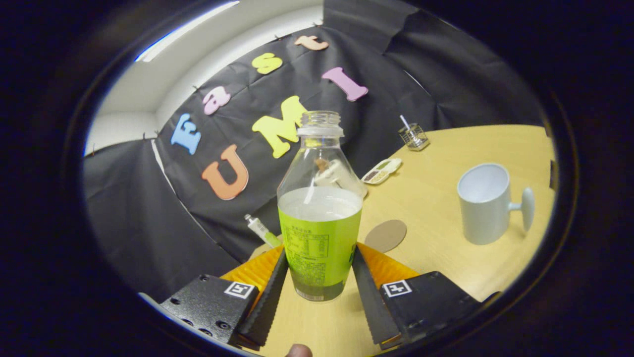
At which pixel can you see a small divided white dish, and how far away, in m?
(381, 171), 0.615 m

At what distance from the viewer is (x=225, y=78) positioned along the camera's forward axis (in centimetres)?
71.3

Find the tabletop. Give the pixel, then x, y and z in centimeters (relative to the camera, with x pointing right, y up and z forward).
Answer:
[446,198], at (26.4, -4.1, 25.9)

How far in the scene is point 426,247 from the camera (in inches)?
7.85

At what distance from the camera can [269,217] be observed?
0.834 m

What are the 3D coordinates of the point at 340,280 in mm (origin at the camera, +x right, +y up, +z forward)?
(17, -101, 116)

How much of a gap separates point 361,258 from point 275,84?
104.0cm

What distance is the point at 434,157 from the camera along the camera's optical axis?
0.445 m

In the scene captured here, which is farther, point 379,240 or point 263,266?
point 379,240

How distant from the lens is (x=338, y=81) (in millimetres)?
762

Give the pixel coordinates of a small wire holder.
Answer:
(414,136)

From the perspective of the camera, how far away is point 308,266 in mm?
103

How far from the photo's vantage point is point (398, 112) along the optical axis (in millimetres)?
779

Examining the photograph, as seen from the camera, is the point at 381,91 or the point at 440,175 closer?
the point at 440,175

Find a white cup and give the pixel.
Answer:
(485, 203)

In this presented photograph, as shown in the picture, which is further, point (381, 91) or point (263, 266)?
point (381, 91)

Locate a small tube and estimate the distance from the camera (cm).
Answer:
(261, 231), 57.7 cm

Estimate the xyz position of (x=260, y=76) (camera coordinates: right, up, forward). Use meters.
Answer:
(-0.391, 0.771, 0.740)

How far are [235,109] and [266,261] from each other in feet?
3.320

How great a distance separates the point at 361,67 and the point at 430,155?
2.585 ft

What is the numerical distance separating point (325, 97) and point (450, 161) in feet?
2.417

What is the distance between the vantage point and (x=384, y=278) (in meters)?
0.077

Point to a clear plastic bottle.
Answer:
(319,208)
